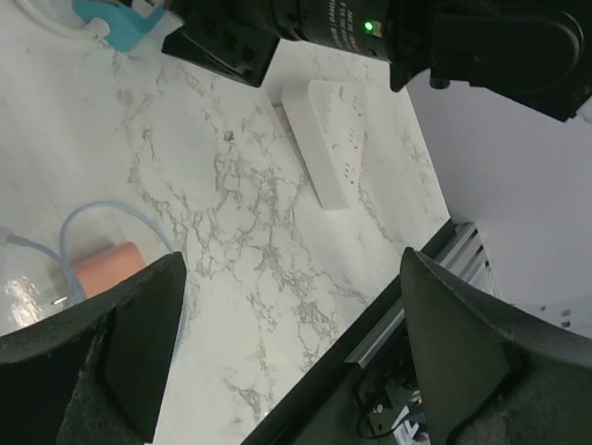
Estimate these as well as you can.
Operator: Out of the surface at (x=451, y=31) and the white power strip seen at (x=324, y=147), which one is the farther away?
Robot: the white power strip seen at (x=324, y=147)
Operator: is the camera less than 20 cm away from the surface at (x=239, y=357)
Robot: nope
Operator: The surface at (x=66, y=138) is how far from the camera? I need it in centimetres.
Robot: 29.9 cm
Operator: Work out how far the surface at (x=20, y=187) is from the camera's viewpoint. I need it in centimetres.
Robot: 27.5 cm
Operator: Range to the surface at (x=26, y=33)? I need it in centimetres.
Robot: 28.9 cm
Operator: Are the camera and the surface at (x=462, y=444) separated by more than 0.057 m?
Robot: yep
